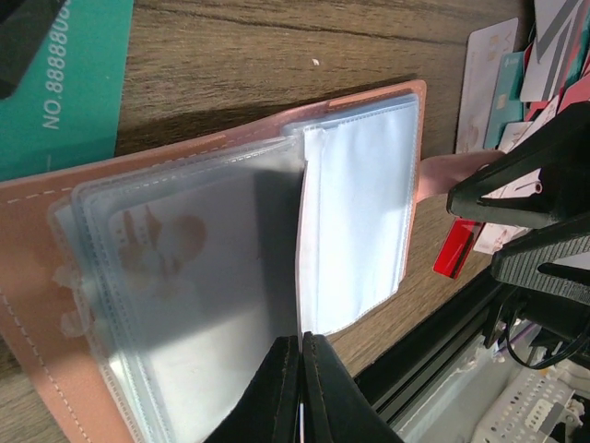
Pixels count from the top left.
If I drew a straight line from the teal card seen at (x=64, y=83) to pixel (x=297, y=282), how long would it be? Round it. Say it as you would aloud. Nine centimetres
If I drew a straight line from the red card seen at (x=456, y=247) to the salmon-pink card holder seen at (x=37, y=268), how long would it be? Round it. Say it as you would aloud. Twenty-four centimetres
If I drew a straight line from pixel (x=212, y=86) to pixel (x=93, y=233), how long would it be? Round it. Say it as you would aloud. Five centimetres
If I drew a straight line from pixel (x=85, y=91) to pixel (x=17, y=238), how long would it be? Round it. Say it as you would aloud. Three centimetres
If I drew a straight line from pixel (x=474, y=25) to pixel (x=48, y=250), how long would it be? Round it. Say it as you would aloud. Nineteen centimetres
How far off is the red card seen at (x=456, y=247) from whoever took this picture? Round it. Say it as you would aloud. Twenty-five centimetres
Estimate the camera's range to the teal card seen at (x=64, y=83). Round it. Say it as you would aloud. Seven centimetres
